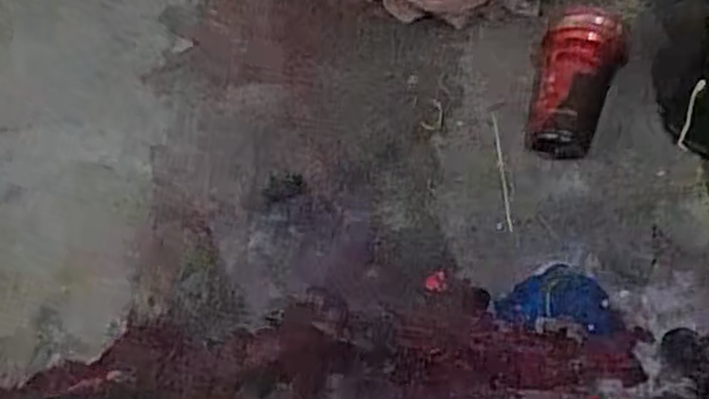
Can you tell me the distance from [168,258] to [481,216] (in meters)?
0.314

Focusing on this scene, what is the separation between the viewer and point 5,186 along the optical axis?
30.33 inches

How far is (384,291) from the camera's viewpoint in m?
0.691

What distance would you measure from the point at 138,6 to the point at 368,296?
1.814 ft

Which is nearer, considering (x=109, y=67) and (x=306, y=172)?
(x=306, y=172)

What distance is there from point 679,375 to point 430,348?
217 millimetres

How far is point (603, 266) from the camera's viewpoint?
0.690 m

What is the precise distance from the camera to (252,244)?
72.5 centimetres

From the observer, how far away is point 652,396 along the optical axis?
62.8cm

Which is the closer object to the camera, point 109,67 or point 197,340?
point 197,340

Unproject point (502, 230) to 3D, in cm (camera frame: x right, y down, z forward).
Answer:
(14.5, 3.1, 71.6)

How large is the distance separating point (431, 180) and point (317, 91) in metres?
0.177

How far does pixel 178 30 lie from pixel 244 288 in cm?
40.9

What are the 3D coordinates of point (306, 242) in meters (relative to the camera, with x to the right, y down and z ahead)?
(-0.048, 0.042, 0.721)

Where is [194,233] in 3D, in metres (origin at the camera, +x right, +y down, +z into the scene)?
(-0.162, 0.034, 0.738)

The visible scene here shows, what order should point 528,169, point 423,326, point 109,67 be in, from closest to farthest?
1. point 423,326
2. point 528,169
3. point 109,67

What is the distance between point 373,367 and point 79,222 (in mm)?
337

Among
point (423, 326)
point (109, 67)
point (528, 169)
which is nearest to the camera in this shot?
point (423, 326)

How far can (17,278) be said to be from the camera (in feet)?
2.354

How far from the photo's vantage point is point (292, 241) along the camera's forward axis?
722mm

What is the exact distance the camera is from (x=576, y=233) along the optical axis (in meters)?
0.707

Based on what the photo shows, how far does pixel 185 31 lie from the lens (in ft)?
3.094

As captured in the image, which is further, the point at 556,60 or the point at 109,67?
the point at 109,67
